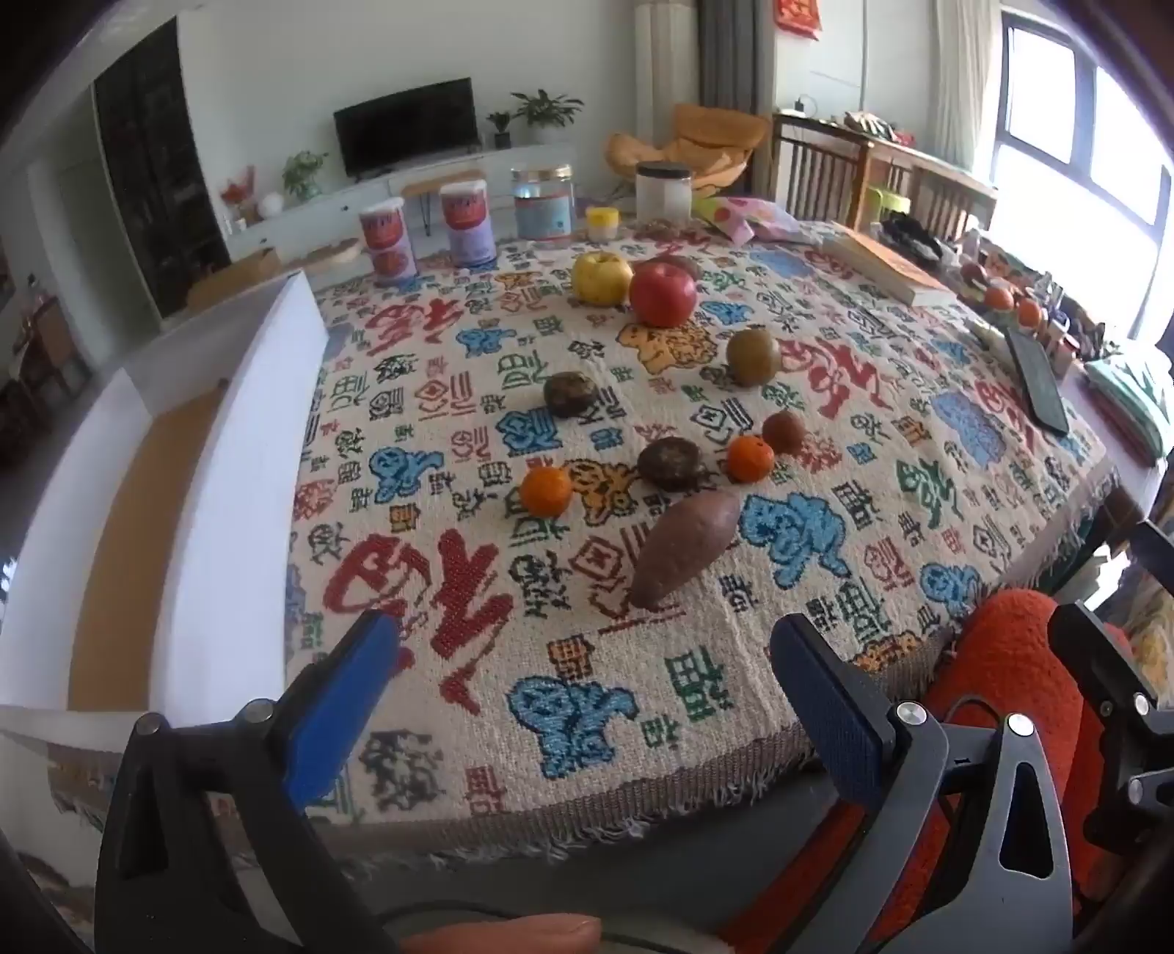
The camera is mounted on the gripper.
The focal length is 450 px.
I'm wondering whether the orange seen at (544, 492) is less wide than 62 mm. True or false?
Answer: True
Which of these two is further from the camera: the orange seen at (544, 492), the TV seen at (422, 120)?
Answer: The TV.
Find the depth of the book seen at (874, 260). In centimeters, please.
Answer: Around 51.4 cm.
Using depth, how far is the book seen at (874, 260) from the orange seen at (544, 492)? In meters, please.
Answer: The distance is about 0.625 m.
